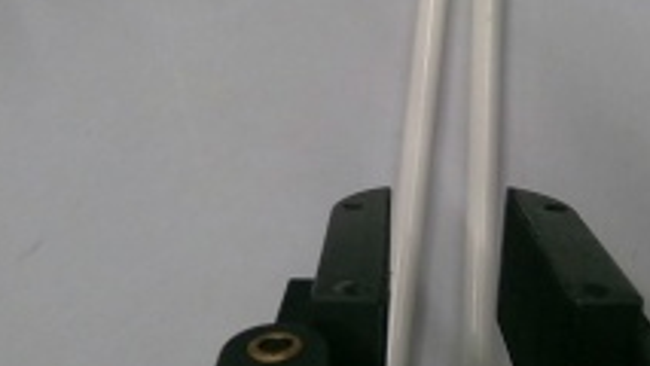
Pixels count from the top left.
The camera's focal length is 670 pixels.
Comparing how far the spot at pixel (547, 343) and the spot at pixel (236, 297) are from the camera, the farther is the spot at pixel (236, 297).
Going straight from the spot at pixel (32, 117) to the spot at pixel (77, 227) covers 3.5 cm.
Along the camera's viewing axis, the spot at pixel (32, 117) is 17.5 cm out.
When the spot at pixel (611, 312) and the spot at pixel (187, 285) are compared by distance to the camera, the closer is the spot at pixel (611, 312).
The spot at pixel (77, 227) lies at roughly 15.9 cm from the camera.
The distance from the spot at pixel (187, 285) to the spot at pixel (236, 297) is 1.2 cm.
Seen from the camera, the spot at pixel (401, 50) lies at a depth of 16.1 cm.
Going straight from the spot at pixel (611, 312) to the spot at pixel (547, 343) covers 1.0 cm.
